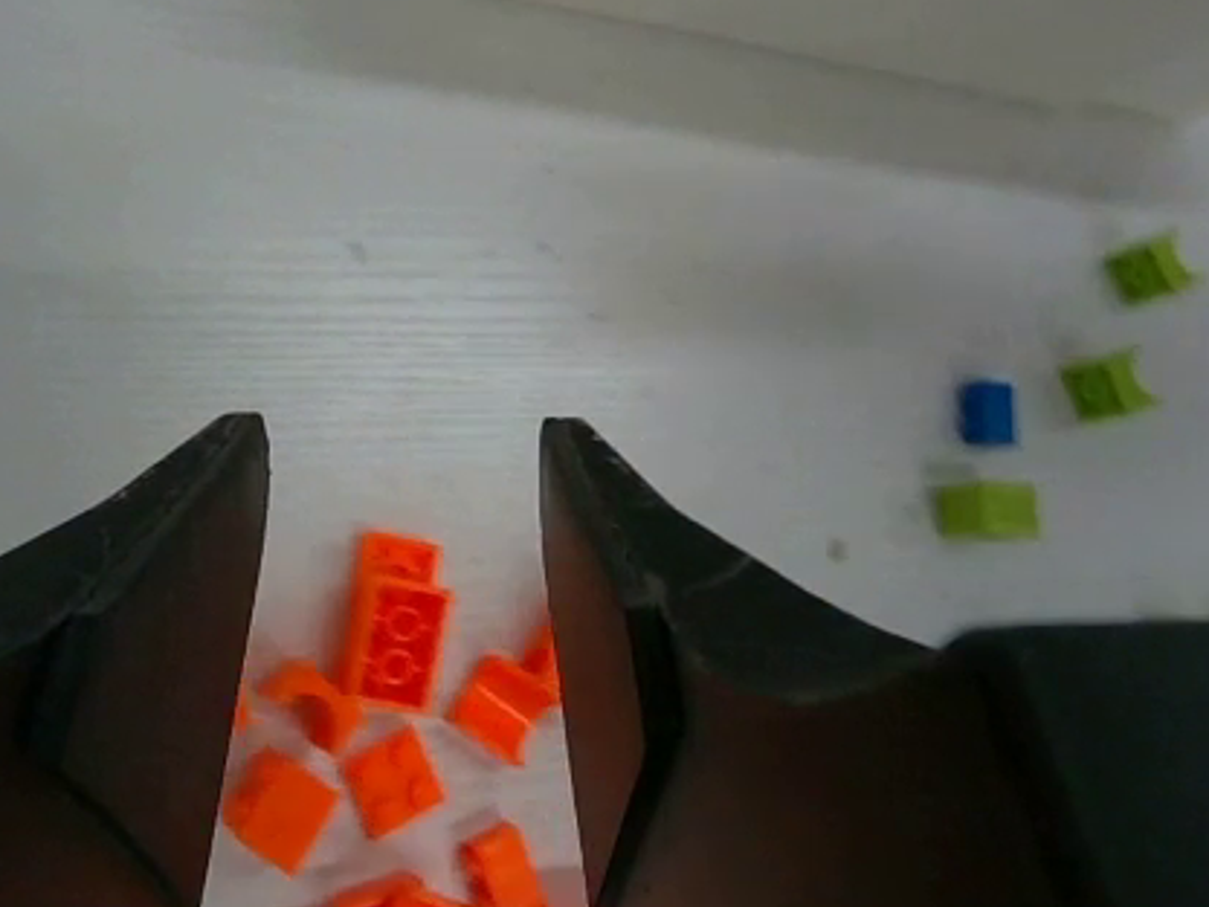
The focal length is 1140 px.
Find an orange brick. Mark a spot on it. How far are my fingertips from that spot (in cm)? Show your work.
Where the fingertips would meet: pixel (417, 441), depth ≈ 14.9 cm
Orange brick: pixel (401, 618), depth ≈ 21.5 cm
Ahead = object depth − fingertip depth = 21.5 − 14.9 = 6.6 cm
Right of the fingertips ≈ -0.6 cm
Down from the fingertips ≈ 4.1 cm
Distance = √(ahead² + right² + down²) = √(6.6² + (-0.6)² + 4.1²) = 7.8 cm
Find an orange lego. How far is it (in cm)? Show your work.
Position in the image: (276, 809)
Edges: (252, 851), (302, 767)
Apparent span = √((302 − 252)² + (851 − 767)²) = 98 px
Real span ≈ 1.6 cm
Distance from the camera = focal length × real span / apparent span = 1140 × 1.6 / 98 = 18.6 cm
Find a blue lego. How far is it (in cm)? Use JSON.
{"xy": [987, 401], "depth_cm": 28.2}
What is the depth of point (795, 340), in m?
0.276
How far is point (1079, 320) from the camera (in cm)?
30.8
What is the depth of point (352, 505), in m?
0.231
